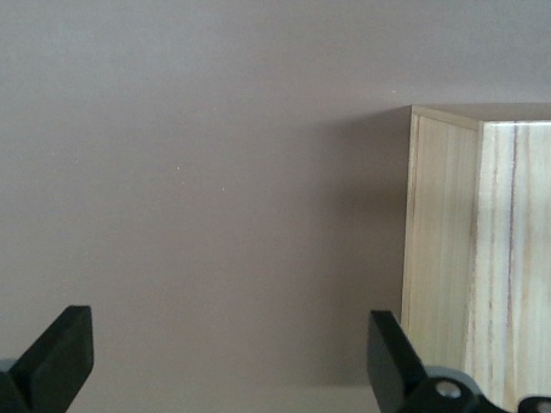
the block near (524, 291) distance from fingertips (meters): 0.374
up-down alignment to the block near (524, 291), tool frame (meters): down: 0.082
